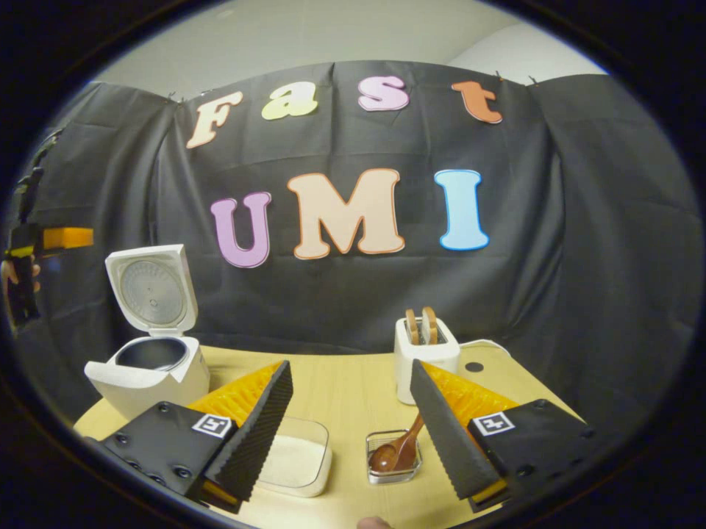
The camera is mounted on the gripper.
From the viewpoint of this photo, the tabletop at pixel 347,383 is 54 cm away.
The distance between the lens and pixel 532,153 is 66 cm.
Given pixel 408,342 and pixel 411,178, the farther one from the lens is pixel 411,178.
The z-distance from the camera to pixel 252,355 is 67 cm.
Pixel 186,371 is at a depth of 33 cm.
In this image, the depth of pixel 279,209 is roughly 78 cm.
